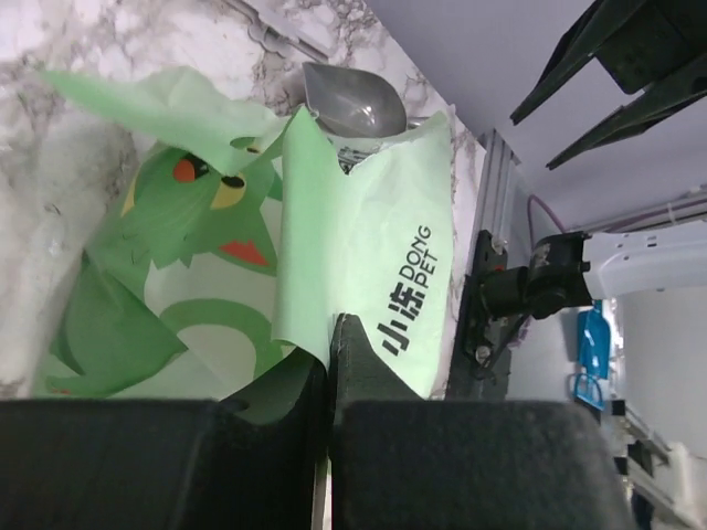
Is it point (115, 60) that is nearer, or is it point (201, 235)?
point (201, 235)

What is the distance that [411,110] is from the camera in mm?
583

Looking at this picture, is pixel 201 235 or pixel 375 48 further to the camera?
pixel 375 48

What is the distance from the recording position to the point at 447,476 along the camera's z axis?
0.098 feet

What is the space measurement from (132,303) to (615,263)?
1.516ft

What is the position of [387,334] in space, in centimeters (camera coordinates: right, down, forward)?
(1.1, 2.4, 16.3)

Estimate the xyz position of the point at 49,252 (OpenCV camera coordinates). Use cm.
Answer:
(-19.1, -1.2, 26.6)

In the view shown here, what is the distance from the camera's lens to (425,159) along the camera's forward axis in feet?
0.753

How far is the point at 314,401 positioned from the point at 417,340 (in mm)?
97

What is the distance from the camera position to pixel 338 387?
8.5 cm

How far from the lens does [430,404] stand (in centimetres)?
3.3

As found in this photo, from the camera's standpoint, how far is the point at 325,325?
0.124 metres

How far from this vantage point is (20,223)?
0.849 ft

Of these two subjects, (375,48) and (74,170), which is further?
(375,48)

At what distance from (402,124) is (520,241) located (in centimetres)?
34.4

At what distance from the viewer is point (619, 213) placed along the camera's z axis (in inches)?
31.72

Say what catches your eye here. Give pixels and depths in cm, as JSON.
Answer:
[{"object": "mint-green bag", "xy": [363, 222], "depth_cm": 17.8}]

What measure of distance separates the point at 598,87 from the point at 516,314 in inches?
14.00
